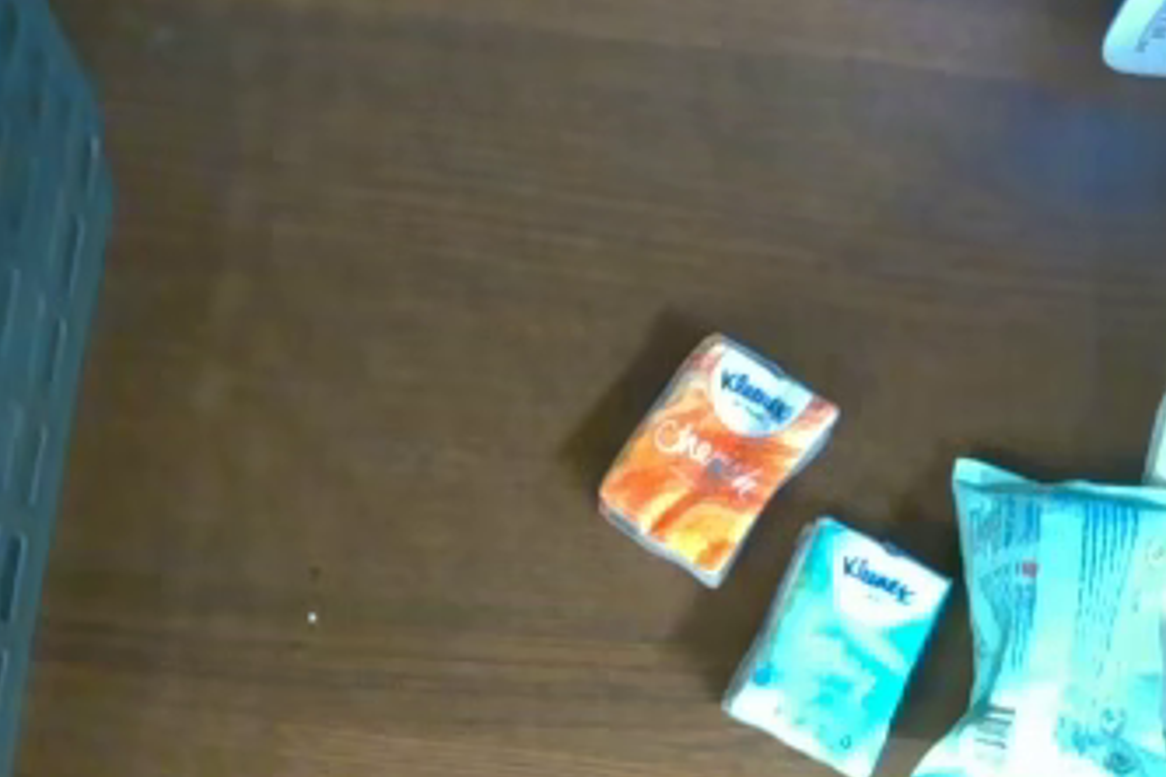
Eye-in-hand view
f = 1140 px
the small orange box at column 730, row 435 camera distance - 39.6 cm
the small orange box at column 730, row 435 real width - 5.0 cm
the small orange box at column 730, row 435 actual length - 7.8 cm
